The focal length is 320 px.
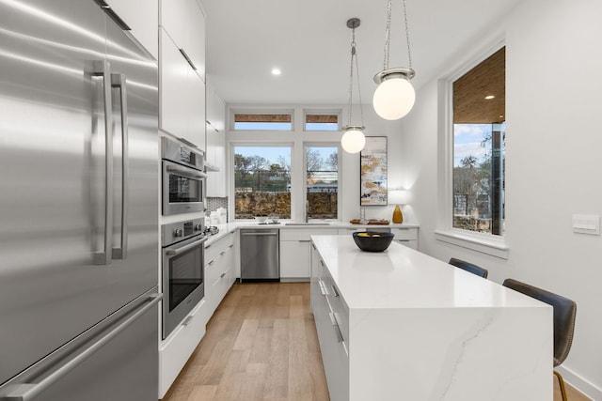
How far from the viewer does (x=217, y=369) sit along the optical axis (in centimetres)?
237

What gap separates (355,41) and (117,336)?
10.7ft

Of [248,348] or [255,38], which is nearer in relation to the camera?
[248,348]

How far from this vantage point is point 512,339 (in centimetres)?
118

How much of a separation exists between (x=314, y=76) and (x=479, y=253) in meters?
2.90

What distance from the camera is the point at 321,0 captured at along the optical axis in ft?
8.54

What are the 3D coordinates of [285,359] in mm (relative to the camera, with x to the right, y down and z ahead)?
(-124, 1266, 2514)

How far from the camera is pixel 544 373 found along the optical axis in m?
1.18

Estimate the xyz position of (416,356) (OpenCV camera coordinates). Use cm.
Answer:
(43, 58, 118)

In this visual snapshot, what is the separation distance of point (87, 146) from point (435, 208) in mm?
4072

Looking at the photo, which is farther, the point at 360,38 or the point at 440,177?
the point at 440,177

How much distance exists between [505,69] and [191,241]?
3168mm

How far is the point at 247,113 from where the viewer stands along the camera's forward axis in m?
5.46

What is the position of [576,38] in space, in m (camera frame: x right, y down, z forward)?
(1.88, -1.11, 2.15)

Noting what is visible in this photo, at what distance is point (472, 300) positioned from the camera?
49.6 inches

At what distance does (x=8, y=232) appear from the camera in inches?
30.6

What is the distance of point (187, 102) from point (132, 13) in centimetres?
82

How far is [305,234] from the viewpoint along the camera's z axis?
16.1ft

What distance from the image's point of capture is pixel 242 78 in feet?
13.9

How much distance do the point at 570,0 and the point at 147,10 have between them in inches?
109

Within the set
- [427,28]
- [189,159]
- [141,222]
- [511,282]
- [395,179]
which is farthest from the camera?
[395,179]

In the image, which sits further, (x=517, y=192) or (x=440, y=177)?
(x=440, y=177)

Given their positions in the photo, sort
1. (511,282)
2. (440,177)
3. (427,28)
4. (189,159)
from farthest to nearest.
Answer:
(440,177) → (427,28) → (189,159) → (511,282)
